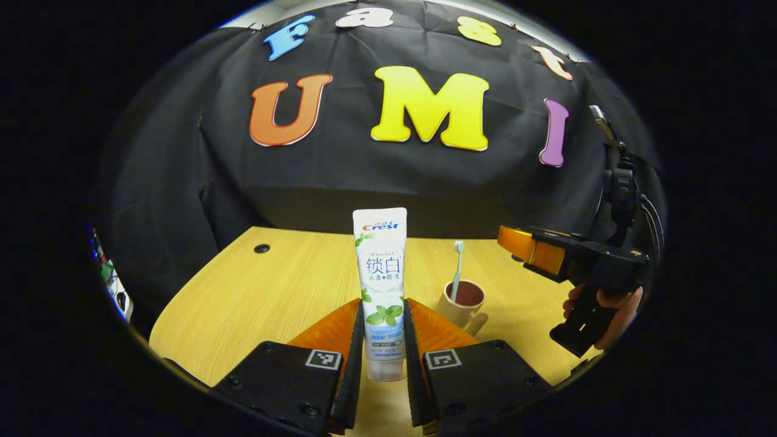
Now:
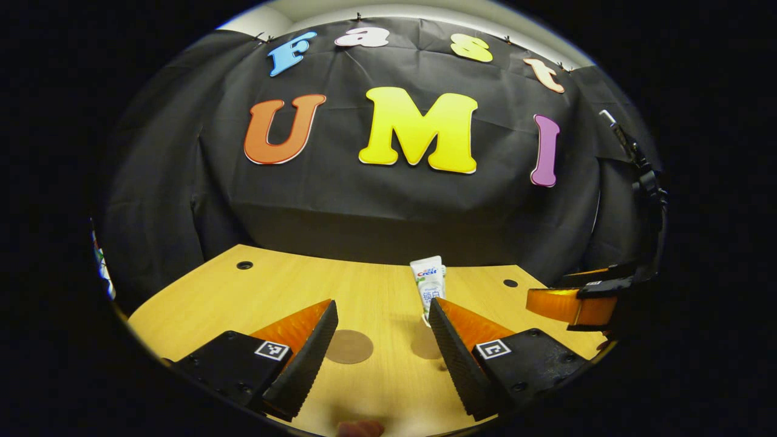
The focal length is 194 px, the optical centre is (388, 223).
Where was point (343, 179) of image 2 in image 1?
[356, 157]
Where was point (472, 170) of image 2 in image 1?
[484, 147]
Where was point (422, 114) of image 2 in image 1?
[434, 93]
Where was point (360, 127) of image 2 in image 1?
[371, 105]
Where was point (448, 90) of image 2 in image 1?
[459, 71]
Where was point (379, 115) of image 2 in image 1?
[389, 93]
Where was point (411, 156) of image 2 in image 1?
[423, 133]
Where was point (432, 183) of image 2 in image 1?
[445, 159]
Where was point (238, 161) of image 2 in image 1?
[244, 145]
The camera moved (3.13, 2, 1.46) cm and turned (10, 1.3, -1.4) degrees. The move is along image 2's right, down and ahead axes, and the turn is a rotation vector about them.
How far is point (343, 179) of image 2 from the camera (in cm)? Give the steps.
Match in image 1: (356, 157)
Lens distortion: too large to triangulate
Depth ≈ 54.6 cm
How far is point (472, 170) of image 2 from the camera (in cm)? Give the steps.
Match in image 1: (484, 147)
Lens distortion: too large to triangulate
Depth ≈ 54.0 cm
